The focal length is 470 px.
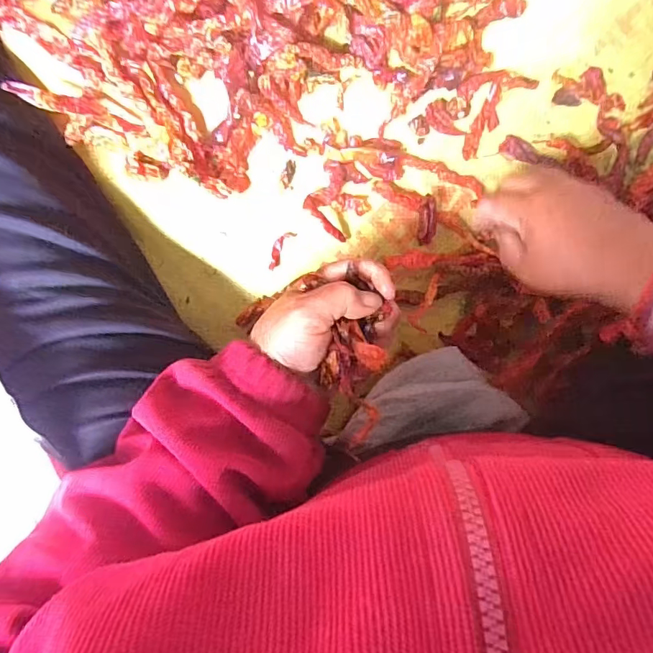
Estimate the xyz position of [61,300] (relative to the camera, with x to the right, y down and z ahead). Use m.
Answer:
(-0.171, -0.017, 0.302)

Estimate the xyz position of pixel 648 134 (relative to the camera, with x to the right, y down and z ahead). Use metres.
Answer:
(0.274, -0.164, 0.397)

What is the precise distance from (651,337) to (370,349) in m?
0.153

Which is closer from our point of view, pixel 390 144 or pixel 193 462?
pixel 193 462

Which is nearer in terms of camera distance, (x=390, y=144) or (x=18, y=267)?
(x=18, y=267)

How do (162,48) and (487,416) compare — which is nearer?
(162,48)

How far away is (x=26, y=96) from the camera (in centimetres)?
33.1

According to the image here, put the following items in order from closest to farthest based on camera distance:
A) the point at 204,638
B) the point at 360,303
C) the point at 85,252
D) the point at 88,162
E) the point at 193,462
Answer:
the point at 204,638, the point at 193,462, the point at 360,303, the point at 85,252, the point at 88,162

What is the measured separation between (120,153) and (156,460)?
245mm

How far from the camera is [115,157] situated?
36.0 centimetres

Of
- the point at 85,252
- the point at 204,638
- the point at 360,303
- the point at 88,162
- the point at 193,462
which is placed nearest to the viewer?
the point at 204,638

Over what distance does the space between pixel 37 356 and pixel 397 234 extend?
0.274m

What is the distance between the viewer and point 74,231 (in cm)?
31.8

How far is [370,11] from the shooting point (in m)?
0.330

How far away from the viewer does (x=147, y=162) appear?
366 millimetres

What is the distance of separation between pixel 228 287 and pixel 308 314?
0.150 m

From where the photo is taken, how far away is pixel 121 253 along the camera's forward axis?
1.114 feet

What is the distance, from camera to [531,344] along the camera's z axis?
388mm

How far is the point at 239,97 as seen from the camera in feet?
1.103

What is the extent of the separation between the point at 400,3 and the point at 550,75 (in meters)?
0.141

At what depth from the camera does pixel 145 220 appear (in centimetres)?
37.5

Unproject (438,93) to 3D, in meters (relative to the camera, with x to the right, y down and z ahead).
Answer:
(0.090, -0.187, 0.374)

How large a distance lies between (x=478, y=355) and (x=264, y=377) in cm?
22.3
